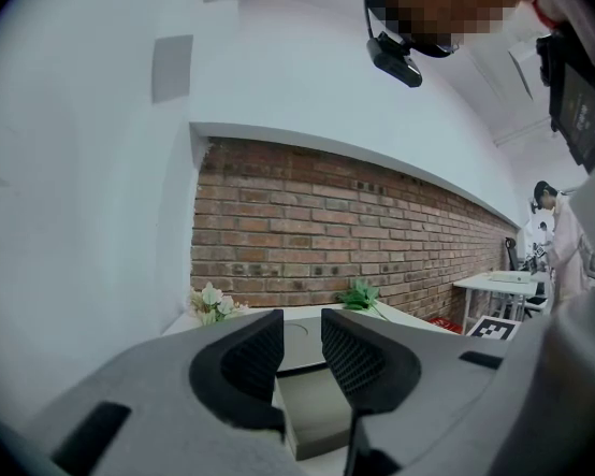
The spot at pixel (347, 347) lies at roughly 0.080 meters from the camera.
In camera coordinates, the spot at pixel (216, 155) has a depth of 0.590 meters.
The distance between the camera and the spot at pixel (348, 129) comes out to 0.569 meters.
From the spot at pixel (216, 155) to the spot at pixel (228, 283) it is 0.522 meters.
